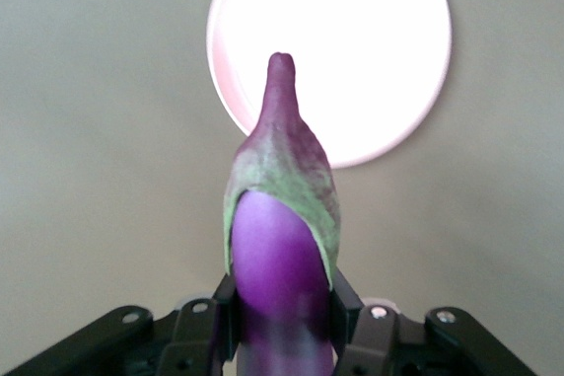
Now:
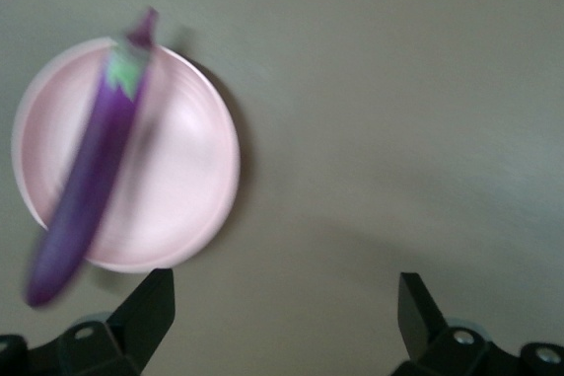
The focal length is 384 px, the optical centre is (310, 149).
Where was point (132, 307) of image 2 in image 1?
on the gripper
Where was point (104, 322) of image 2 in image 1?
on the gripper
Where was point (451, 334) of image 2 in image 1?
on the gripper
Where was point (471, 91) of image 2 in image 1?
out of view
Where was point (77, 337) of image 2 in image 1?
on the gripper
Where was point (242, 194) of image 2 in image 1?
[428, 113]
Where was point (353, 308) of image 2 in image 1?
[523, 265]
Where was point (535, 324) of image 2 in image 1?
out of view
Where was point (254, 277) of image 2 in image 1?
[419, 205]
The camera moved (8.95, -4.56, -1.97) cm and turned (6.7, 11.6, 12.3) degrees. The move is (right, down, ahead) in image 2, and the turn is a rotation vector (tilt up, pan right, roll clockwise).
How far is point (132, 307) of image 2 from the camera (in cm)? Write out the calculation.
Same point in image 1: it moves with the camera, so can't triangulate
Estimated depth ≈ 12.0 cm
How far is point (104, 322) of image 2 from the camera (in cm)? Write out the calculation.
Same point in image 1: it moves with the camera, so can't triangulate
Estimated depth ≈ 11.3 cm
